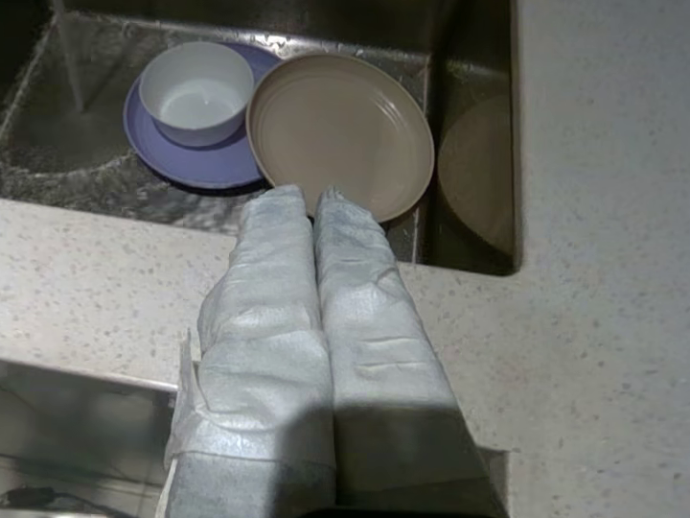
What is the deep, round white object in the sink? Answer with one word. Bowl
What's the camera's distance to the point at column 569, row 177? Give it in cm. 40.2 cm.
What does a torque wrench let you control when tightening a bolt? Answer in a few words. How much torque is applied
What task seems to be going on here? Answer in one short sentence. The gripper seems to be handling dishes in a kitchen sink, perhaps to wash them.
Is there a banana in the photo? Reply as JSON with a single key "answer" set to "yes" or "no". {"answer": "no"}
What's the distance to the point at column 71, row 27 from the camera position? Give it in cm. 67.6 cm.
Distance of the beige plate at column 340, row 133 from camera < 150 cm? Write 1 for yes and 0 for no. 1
